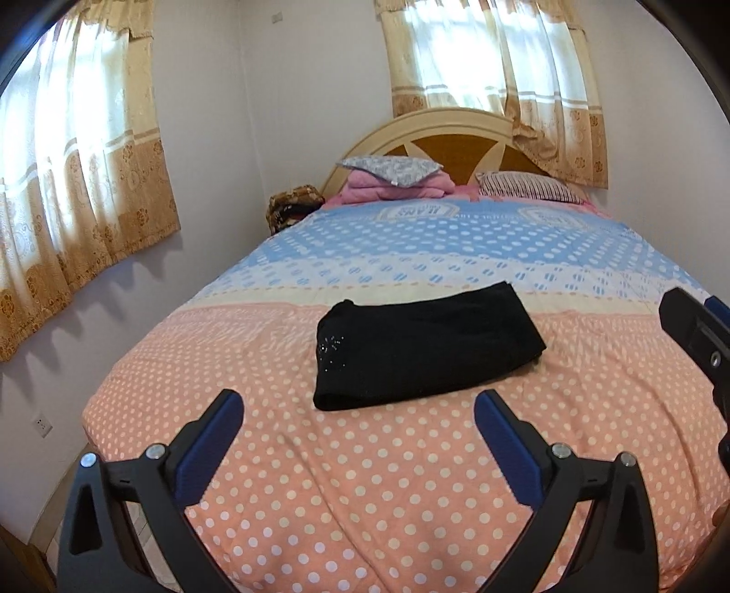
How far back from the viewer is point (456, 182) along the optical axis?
1.580 meters

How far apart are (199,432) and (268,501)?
0.196 metres

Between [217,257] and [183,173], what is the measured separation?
0.592 metres

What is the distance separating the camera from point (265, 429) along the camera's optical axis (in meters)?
0.278

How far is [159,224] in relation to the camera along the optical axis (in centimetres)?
109.4

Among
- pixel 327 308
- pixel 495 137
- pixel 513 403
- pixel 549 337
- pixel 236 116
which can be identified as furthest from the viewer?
pixel 236 116

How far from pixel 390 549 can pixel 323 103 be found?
2.166m

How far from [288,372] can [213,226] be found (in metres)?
1.539

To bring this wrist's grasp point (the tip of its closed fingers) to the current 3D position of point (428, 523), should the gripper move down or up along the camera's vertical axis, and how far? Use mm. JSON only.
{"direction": "down", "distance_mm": 140}

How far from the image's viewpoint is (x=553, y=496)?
0.144 feet

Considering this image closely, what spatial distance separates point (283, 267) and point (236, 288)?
0.132 meters

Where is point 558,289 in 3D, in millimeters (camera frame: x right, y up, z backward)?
(394, 41, -441)

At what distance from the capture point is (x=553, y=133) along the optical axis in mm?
1177

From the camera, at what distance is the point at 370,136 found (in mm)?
1580

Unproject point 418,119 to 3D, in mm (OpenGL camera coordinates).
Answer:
(391, 1215, -1434)

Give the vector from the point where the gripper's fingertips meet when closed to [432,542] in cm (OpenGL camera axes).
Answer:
(6.0, -15.0, -2.8)

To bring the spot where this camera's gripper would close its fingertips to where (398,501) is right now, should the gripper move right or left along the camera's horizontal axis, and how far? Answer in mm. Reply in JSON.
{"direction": "right", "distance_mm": 36}

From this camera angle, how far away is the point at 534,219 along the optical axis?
85.7 cm

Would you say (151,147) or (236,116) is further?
(236,116)

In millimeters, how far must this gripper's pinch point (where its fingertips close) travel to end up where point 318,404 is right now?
182

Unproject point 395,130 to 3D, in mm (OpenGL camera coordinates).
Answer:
(251, 1166, -1516)

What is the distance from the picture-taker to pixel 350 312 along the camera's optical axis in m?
0.392

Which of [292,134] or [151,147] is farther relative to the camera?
[292,134]

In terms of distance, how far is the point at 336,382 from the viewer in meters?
0.299

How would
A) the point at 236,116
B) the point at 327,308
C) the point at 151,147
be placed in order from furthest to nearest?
the point at 236,116 > the point at 151,147 > the point at 327,308

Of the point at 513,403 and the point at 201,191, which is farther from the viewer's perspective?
the point at 201,191

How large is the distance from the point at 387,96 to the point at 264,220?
1286 mm
